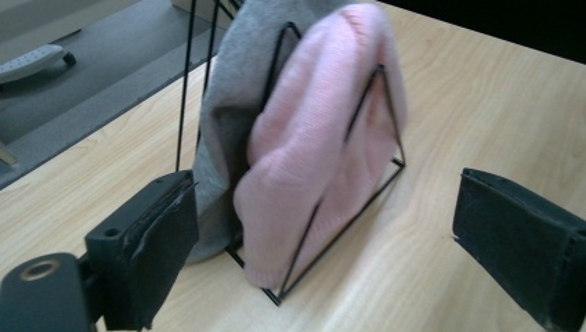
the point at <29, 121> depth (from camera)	127.7 centimetres
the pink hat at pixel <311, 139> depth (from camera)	13.2 centimetres
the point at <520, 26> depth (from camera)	109.8 centimetres
